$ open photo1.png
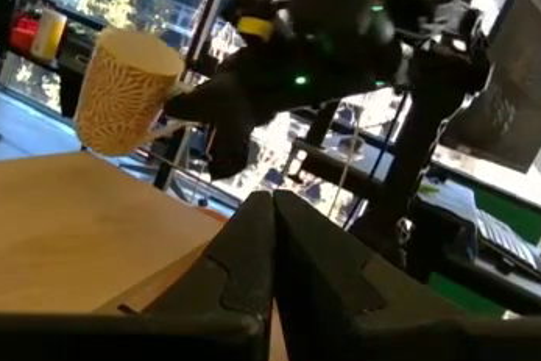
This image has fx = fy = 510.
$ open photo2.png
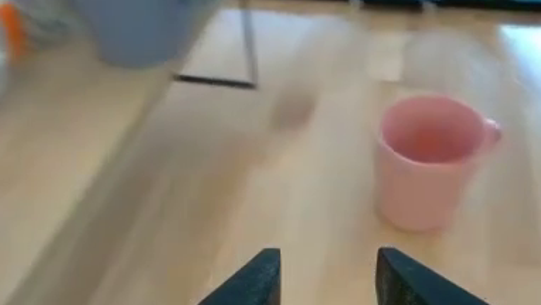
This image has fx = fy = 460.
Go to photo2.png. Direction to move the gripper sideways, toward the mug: right.
